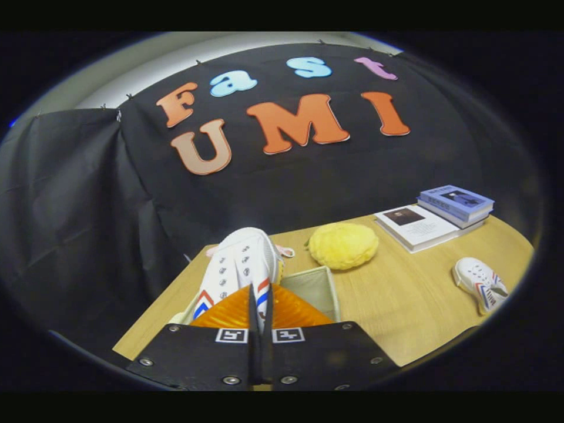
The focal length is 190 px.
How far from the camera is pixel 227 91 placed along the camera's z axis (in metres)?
0.68

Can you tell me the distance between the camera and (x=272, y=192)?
0.81m

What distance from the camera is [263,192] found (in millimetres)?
818

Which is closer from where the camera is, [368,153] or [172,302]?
[172,302]

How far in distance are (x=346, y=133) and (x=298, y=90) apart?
0.960 ft

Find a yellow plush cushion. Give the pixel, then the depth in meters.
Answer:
[343,245], 0.379 meters

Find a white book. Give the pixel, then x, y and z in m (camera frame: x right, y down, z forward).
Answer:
(418,226), at (0.393, 0.043, 0.449)

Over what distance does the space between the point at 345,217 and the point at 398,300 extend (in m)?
0.56

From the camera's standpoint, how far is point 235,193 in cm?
83.3

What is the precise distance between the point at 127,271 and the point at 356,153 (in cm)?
117.3

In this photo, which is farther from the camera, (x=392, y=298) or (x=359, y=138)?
(x=359, y=138)

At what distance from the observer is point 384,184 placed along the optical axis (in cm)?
74.8

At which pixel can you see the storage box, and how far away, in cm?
(318,287), 23.8 cm

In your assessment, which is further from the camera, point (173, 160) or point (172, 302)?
point (173, 160)

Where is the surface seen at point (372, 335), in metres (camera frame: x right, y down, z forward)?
(0.151, 0.220, 0.216)

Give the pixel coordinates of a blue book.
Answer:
(456,202)

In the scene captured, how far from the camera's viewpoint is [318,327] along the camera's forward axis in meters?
0.07

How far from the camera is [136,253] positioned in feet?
2.29

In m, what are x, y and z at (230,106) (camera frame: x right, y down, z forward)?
(-0.214, -0.537, 0.709)

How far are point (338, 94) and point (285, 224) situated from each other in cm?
71.0

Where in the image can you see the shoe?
(239, 264)

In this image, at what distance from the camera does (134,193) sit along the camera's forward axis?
0.74 meters
